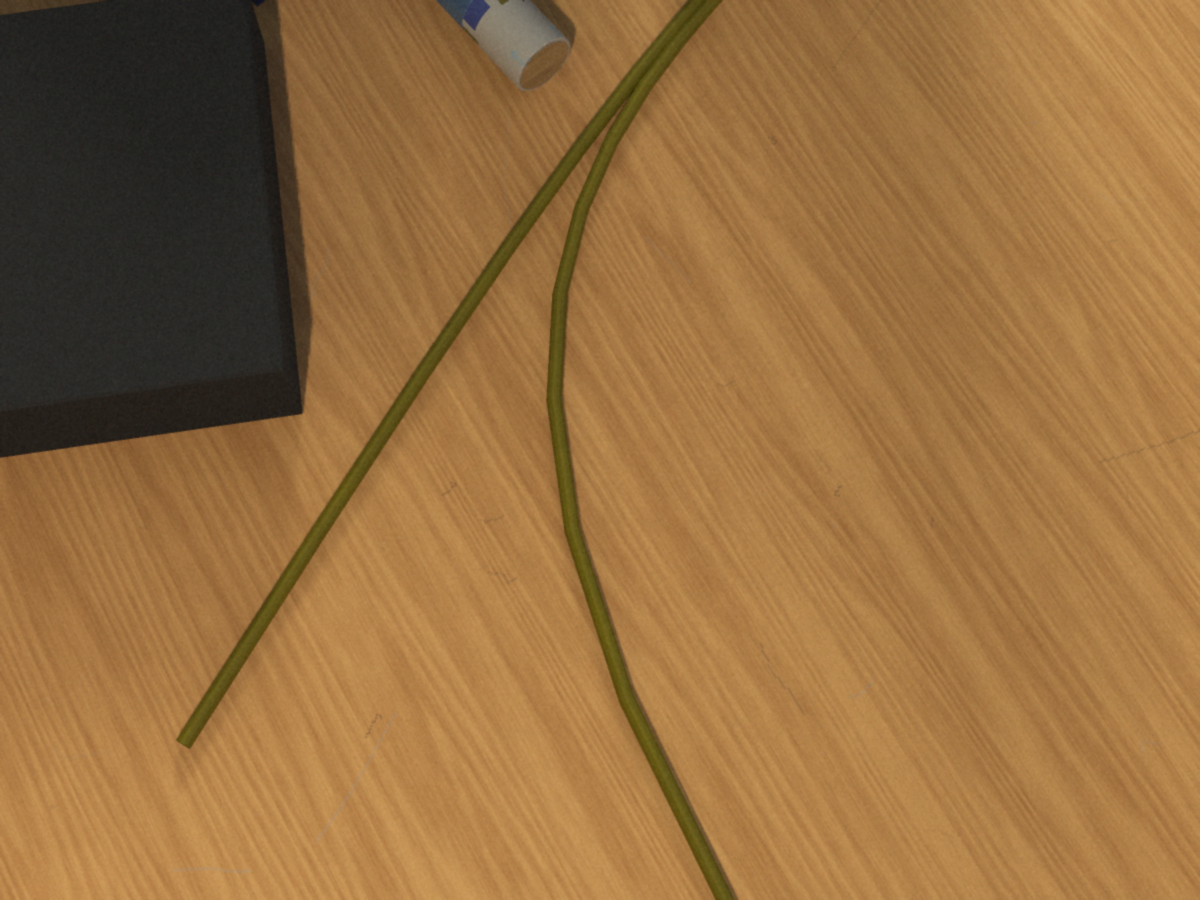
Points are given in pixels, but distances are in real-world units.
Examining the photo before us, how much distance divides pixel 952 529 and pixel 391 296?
0.177 m

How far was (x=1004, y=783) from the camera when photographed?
0.499 metres

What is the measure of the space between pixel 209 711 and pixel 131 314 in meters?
0.111

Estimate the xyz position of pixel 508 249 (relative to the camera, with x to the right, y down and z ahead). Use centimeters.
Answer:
(-2.7, -5.9, 55.2)

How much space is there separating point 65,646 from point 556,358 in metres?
0.159

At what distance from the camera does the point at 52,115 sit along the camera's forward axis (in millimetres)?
536

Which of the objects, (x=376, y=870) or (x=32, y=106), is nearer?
(x=376, y=870)

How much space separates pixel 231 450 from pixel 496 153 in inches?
4.80

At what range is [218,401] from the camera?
52.0cm

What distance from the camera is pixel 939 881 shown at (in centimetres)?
49.0

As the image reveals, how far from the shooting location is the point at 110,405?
0.512 m

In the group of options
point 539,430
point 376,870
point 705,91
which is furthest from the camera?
point 705,91

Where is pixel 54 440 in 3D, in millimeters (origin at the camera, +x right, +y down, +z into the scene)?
(-155, -3, 528)

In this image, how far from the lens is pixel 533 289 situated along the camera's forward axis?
552 millimetres

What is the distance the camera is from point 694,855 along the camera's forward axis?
1.607ft

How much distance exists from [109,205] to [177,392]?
6.0cm

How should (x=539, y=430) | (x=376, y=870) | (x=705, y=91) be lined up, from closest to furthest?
(x=376, y=870)
(x=539, y=430)
(x=705, y=91)

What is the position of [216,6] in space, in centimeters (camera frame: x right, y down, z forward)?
(-11.3, -13.1, 54.9)

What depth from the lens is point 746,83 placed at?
22.70 inches

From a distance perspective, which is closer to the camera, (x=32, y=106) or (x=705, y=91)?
(x=32, y=106)

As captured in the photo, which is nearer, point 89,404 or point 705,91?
point 89,404

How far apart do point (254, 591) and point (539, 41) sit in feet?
0.603

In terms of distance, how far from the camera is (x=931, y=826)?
0.495 meters
